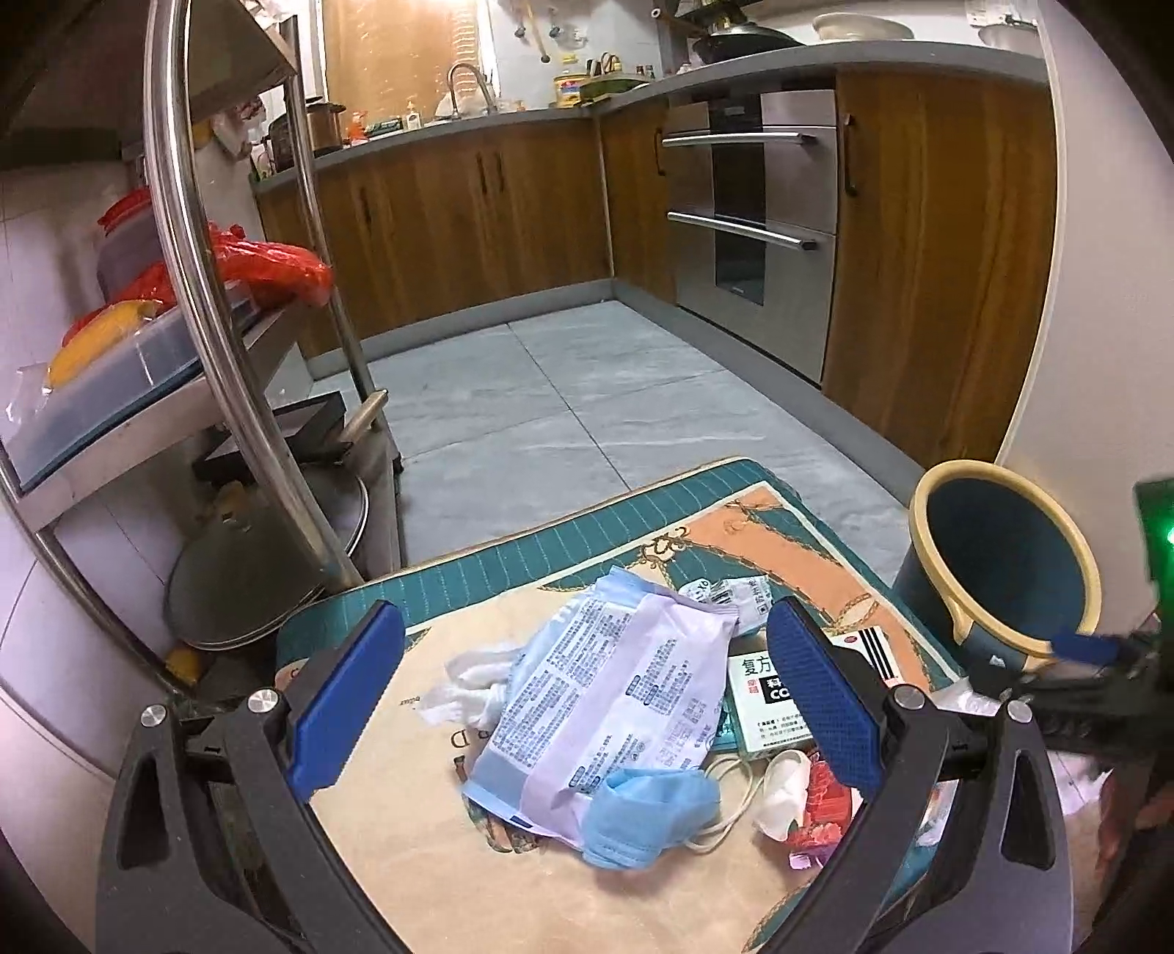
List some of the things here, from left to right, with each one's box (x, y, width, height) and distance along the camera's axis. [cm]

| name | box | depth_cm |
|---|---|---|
| red plastic bag | [62, 225, 271, 121] | 35.1 |
| round pot lid | [164, 465, 204, 186] | 41.1 |
| crumpled white tissue | [415, 644, 109, 88] | 24.9 |
| white plastic package | [463, 568, 274, 280] | 26.7 |
| blue face mask | [581, 768, 139, 102] | 16.7 |
| stainless steel oven | [663, 90, 174, 293] | 75.0 |
| white plastic package | [679, 575, 94, 61] | 27.7 |
| crumpled white tissue | [753, 750, 58, 92] | 18.6 |
| red snack wrapper | [783, 753, 70, 100] | 15.8 |

